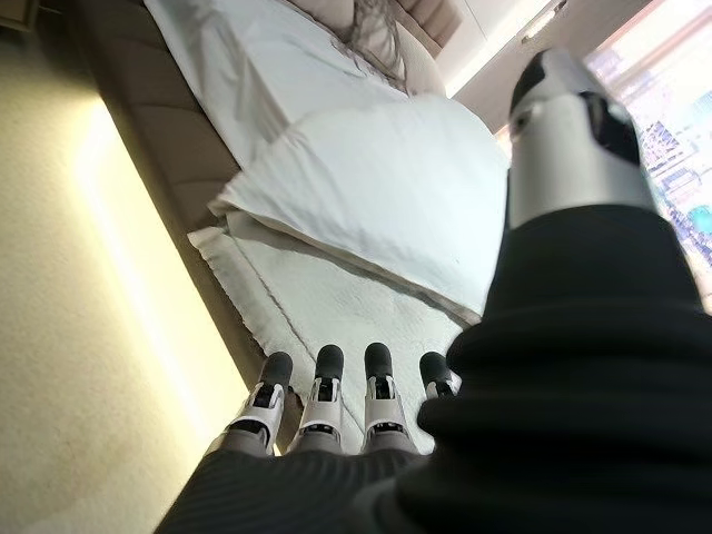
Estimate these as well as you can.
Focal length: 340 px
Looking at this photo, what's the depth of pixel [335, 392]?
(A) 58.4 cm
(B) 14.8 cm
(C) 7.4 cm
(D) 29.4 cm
(B)
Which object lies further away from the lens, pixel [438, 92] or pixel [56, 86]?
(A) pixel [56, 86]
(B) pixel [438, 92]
(B)
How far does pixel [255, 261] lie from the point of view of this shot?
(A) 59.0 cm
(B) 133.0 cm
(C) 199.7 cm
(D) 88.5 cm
(A)
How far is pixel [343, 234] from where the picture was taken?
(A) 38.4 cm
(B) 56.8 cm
(B)
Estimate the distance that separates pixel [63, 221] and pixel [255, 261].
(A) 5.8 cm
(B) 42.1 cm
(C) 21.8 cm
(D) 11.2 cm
(B)
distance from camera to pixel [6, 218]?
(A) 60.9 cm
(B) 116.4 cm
(A)
